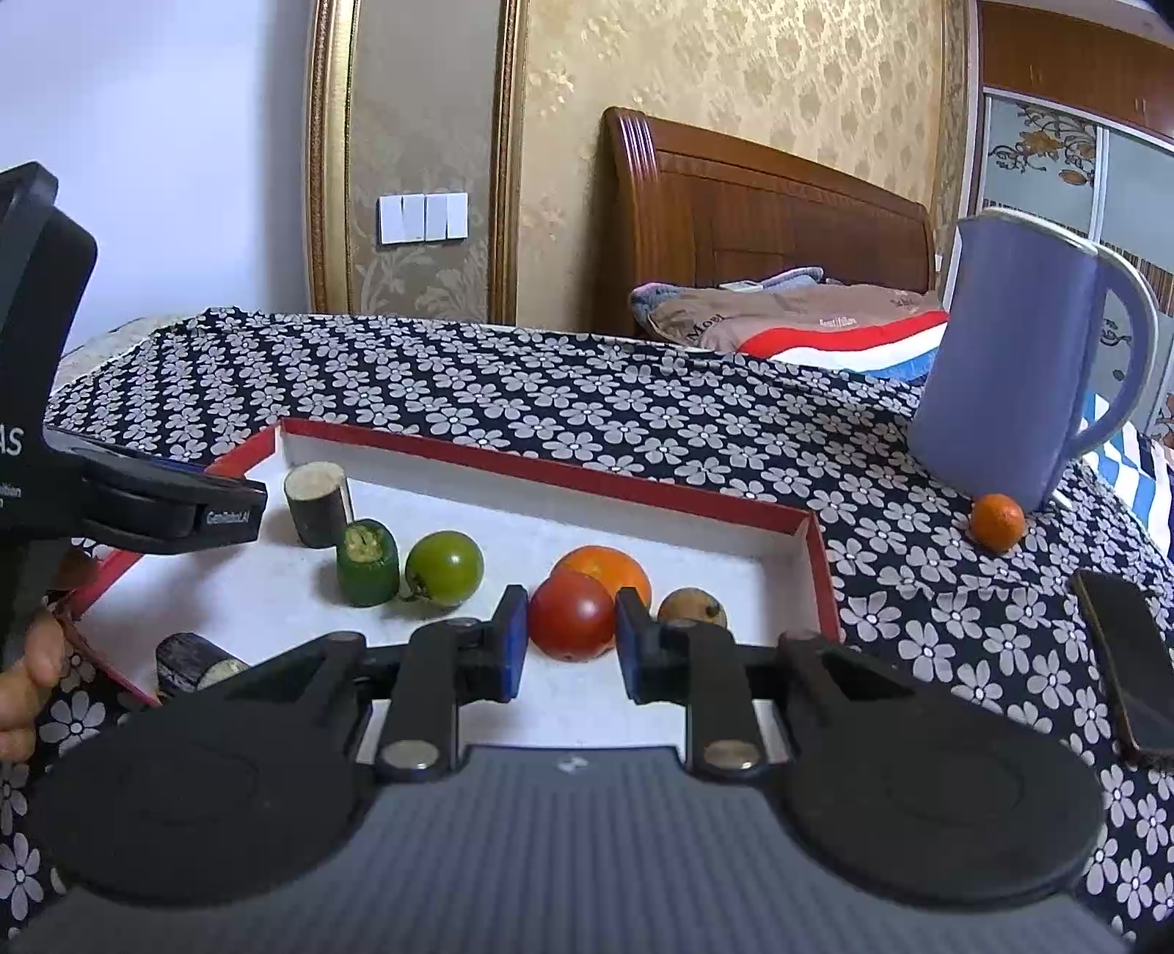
The width across the green tomato at (x=446, y=564) works out to 3.3 cm.
In camera coordinates, the small brown fruit at (x=682, y=604) has a depth of 21.3 cm.
A string stretched from the small orange at (x=996, y=518) to the lilac jug at (x=996, y=419) would measure 9.4 cm.
Measured from the camera, the farther of the small orange at (x=996, y=518) and the lilac jug at (x=996, y=419) is the lilac jug.
The green tomato at (x=446, y=564) appears at a camera distance of 22.2 cm.
